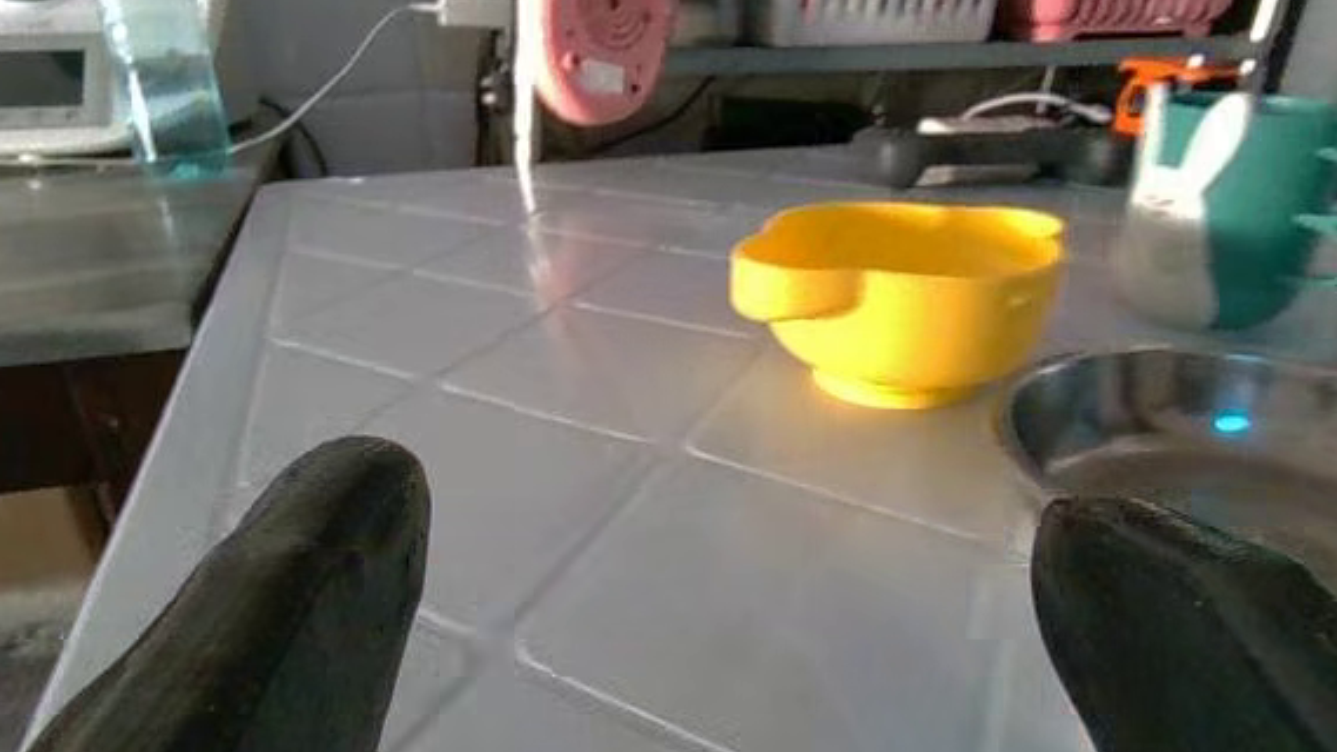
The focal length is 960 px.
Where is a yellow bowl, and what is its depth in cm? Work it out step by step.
Location: (908, 304)
Edge pixels: (732, 298), (1047, 312)
Size in pixels = √((1047 − 732)² + (312 − 298)²) = 315 px
Actual size ≈ 10.5 cm
Distance = focal length × actual size / size in pixels = 960 × 10.5 / 315 = 32.0 cm
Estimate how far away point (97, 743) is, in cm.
5.8
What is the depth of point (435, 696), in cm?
20.7
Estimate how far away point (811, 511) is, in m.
0.279
